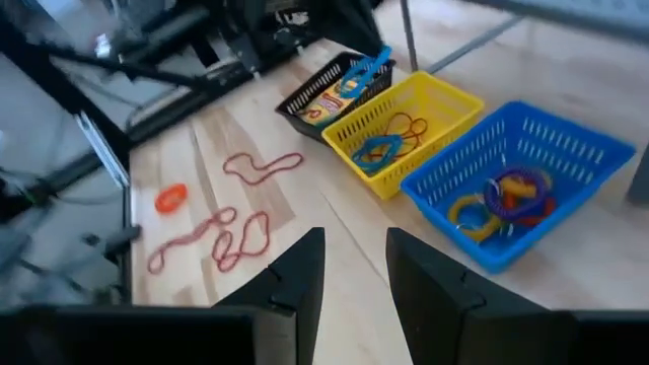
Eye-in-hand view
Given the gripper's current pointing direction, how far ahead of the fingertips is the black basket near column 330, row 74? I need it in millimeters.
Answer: ~448 millimeters
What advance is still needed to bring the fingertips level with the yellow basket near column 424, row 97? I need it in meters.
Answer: ~0.345 meters
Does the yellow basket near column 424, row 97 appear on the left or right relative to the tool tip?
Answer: right
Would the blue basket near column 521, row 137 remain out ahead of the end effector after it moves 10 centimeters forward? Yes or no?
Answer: yes
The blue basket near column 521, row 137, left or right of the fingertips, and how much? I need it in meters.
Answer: right 0.191 meters
